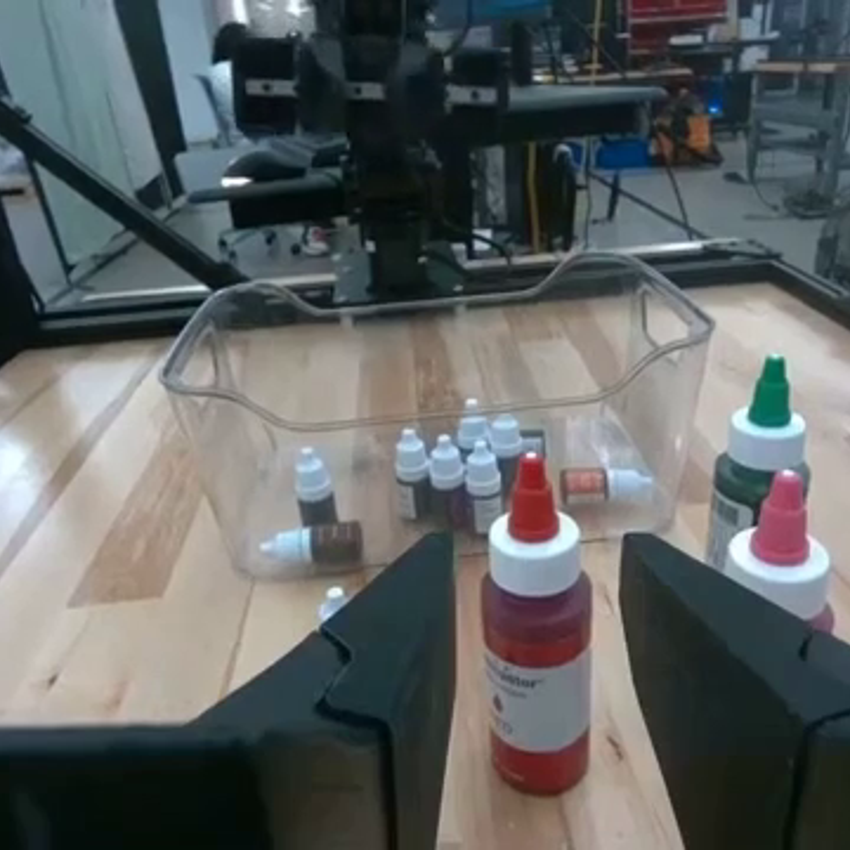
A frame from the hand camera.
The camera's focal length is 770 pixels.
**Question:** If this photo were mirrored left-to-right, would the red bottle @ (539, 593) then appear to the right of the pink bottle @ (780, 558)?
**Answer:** yes

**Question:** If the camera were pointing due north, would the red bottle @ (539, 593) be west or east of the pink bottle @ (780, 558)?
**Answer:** west

